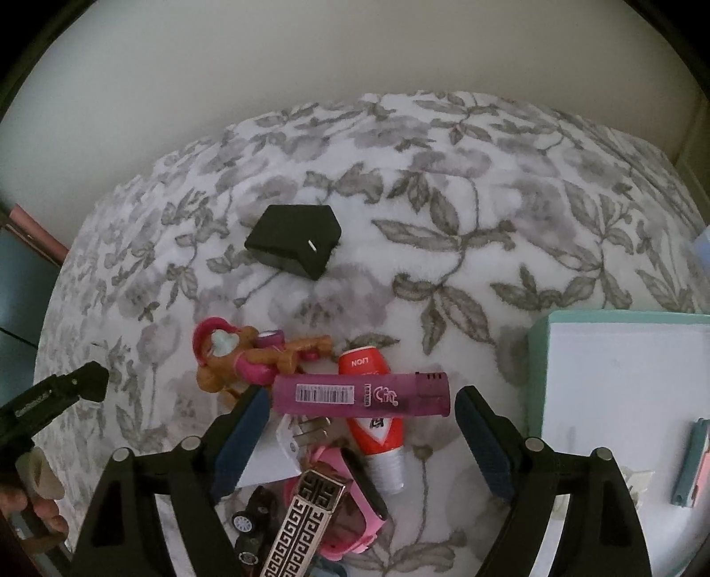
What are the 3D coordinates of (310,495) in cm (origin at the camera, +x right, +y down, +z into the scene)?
(-2.2, 8.1, 10.0)

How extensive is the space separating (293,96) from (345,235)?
29.2 cm

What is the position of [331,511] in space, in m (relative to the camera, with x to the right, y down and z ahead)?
(-0.012, 0.087, 0.096)

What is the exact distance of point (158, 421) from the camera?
164 mm

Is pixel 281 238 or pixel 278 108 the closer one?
pixel 281 238

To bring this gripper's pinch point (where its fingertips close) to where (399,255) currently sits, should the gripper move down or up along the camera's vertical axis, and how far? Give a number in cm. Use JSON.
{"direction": "up", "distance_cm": 7.3}

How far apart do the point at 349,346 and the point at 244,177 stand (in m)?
0.213

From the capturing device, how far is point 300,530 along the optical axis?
93mm

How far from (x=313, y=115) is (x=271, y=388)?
306 mm

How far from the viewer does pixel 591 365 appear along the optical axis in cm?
11.6

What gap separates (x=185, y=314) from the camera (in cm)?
19.3

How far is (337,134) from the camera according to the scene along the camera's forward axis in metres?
0.235

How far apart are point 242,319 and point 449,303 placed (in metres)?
0.136

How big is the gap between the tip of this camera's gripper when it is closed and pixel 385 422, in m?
0.020

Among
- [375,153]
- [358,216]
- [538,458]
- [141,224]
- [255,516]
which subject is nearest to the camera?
[538,458]

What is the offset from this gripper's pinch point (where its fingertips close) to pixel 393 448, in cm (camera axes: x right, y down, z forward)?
(1.5, 2.8, -1.2)

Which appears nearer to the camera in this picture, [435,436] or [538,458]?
[538,458]

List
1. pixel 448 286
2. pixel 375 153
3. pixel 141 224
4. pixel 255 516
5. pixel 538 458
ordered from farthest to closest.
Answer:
pixel 141 224
pixel 375 153
pixel 448 286
pixel 255 516
pixel 538 458

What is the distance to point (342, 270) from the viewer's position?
17.4 cm

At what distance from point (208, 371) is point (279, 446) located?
2.48 inches

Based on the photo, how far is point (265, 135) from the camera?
0.269m

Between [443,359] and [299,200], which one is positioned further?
[299,200]

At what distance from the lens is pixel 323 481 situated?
10.3 centimetres

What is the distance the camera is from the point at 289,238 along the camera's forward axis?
158mm

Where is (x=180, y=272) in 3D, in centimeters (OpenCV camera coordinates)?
(-16.5, -3.7, 21.1)

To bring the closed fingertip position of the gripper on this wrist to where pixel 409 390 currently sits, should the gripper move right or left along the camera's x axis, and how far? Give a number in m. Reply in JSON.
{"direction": "right", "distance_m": 0.020}

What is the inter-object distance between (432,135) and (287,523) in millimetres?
304
